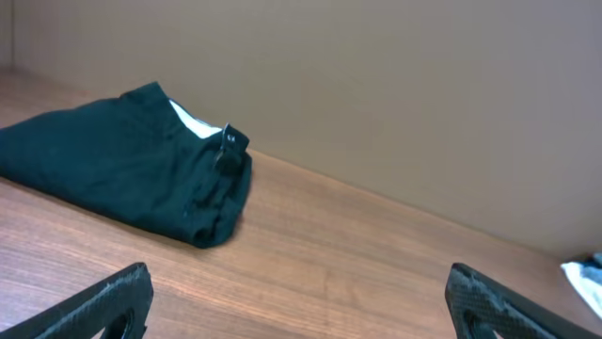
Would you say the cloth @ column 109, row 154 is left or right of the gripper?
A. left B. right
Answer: A
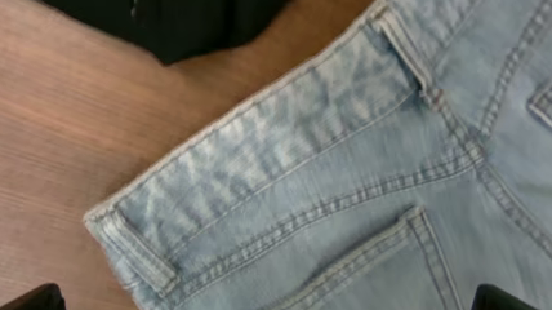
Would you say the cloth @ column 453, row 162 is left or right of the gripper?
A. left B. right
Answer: B
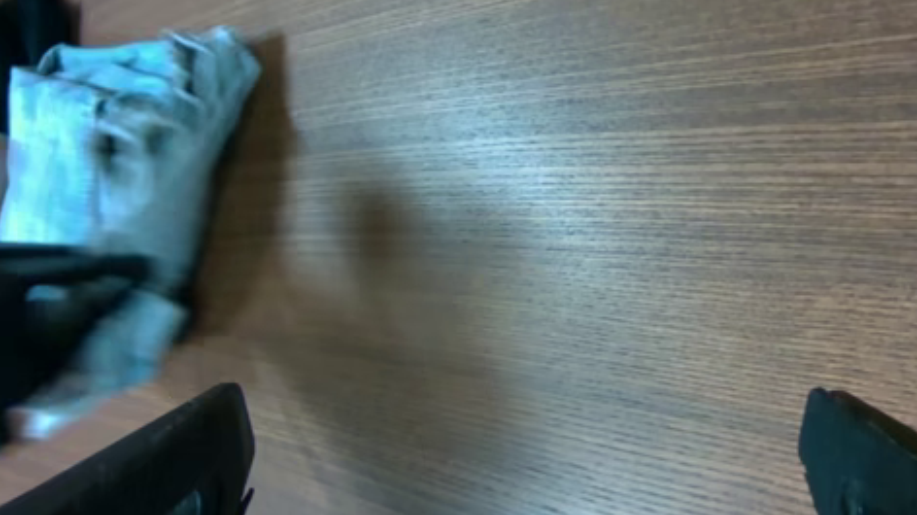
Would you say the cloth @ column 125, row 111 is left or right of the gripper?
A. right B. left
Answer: B
